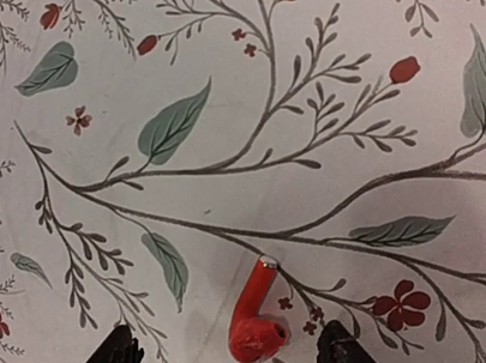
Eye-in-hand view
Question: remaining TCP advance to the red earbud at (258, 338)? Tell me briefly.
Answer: Roughly 1.0cm.

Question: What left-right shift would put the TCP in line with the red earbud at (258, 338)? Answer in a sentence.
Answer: My estimate is 0.9cm to the right.

